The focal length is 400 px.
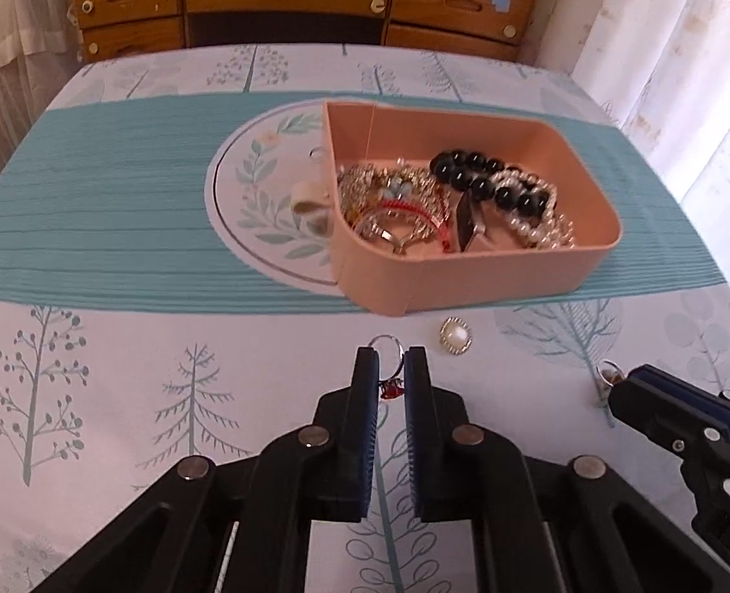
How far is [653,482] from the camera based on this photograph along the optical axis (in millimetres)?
162

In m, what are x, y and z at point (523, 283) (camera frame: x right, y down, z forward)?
(0.086, -0.006, 0.205)

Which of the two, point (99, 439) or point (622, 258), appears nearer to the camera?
point (99, 439)

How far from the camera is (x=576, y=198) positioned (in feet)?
0.797

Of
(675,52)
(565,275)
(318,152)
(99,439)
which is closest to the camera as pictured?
(99,439)

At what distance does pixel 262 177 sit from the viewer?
0.835ft

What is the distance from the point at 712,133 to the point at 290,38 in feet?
2.817

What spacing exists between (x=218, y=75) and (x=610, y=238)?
0.370 m

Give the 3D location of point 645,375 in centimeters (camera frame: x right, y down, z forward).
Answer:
(13.8, 4.4, 15.9)

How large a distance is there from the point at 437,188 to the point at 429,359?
11.1 cm

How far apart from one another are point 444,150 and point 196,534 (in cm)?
27.7

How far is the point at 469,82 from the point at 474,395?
336mm

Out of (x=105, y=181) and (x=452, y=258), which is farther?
(x=105, y=181)

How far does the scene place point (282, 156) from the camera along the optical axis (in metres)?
0.268

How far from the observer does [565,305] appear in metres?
0.223

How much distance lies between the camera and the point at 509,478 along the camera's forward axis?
0.065 metres

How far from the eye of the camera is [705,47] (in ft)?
0.938

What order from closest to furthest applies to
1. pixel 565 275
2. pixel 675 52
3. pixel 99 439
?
pixel 99 439 → pixel 565 275 → pixel 675 52

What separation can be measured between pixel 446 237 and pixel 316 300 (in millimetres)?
81

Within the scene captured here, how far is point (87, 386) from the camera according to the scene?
0.541 ft

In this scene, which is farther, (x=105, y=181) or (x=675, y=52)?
(x=675, y=52)

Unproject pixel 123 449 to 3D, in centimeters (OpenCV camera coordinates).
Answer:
(-11.4, 7.5, 15.3)

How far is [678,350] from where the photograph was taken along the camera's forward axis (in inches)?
8.29
